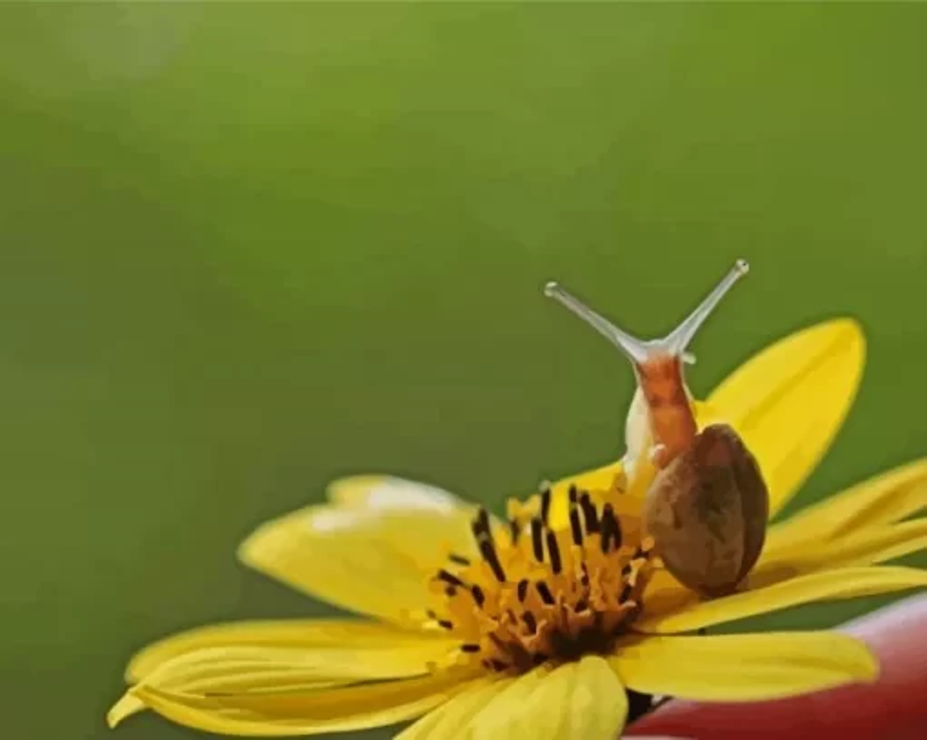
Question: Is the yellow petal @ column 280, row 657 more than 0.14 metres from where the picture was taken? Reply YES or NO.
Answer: NO

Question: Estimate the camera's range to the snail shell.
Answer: about 0.101 metres

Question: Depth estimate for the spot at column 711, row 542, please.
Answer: about 0.101 metres

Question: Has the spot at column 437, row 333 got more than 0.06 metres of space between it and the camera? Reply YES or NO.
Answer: YES

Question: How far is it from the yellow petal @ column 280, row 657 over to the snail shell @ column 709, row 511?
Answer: about 0.021 metres

